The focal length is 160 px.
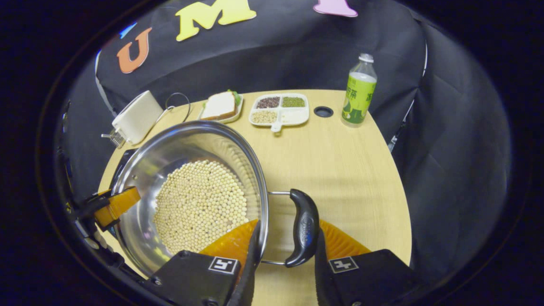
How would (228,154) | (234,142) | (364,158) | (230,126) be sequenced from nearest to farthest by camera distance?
(234,142) < (228,154) < (364,158) < (230,126)

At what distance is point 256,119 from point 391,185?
1.216 feet

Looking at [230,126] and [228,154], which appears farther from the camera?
[230,126]

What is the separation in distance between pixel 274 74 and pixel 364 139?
1.520 ft

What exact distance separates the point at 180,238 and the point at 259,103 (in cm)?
43.5

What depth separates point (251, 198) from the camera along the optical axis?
0.573 ft

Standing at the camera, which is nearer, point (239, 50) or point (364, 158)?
point (364, 158)

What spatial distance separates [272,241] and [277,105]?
389 millimetres

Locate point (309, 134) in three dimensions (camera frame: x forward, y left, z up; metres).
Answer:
(0.355, -0.088, 0.051)

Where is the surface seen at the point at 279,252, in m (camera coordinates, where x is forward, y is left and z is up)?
(0.194, -0.009, -0.178)

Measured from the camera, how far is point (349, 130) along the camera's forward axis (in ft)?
1.134

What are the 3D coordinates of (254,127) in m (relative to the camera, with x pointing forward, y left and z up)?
(0.400, 0.046, 0.075)

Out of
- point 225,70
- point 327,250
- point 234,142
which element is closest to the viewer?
point 327,250

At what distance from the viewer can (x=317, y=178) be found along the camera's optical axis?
0.907 ft

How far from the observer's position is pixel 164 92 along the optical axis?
1.964ft

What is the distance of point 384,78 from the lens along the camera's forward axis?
467mm

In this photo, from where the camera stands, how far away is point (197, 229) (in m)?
0.174

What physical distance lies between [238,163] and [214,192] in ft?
0.225

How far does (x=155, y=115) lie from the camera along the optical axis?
0.533 meters

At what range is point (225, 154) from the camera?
0.206 metres

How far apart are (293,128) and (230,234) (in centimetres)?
31.9

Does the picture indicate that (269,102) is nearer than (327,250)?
No

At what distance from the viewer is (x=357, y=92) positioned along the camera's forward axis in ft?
0.880
